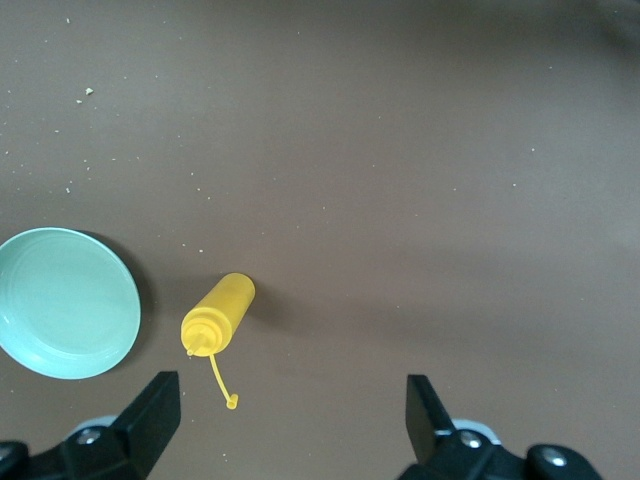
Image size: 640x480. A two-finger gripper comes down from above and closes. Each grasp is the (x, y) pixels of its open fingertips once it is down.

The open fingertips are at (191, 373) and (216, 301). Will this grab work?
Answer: Yes

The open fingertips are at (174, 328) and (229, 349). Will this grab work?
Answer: Yes

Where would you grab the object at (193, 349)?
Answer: [[197, 298], [209, 376]]

